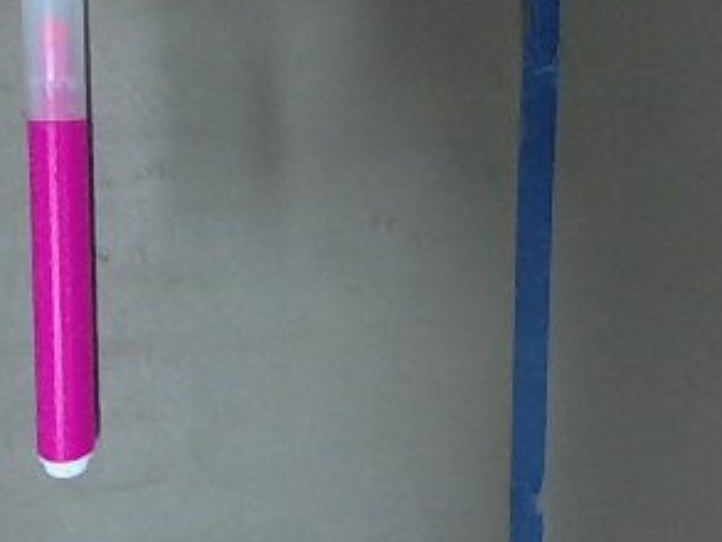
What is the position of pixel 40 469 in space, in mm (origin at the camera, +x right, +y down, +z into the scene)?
(-91, 56, 327)

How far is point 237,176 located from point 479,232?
0.225 feet

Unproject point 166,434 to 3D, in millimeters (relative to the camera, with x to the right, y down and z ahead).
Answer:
(-55, 47, 327)

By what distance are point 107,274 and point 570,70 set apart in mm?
138

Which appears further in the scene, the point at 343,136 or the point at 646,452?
the point at 646,452

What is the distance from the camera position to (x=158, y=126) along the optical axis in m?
0.305

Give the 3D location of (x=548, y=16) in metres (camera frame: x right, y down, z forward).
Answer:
(0.050, -0.068, 0.303)

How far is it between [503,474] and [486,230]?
7.3 cm

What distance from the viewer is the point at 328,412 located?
0.328 meters

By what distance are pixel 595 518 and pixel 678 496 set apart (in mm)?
25

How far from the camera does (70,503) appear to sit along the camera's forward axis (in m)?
0.330

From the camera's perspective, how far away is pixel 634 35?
30.6 centimetres

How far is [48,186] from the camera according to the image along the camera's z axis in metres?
0.300

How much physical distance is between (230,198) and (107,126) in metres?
0.038

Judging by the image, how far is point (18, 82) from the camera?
0.980 feet

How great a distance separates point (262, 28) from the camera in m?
0.300

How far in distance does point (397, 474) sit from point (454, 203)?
0.081 metres

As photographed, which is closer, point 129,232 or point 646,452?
point 129,232

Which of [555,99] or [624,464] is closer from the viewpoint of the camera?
[555,99]

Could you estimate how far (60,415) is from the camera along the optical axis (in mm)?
316

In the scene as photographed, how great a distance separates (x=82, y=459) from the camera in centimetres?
32.4
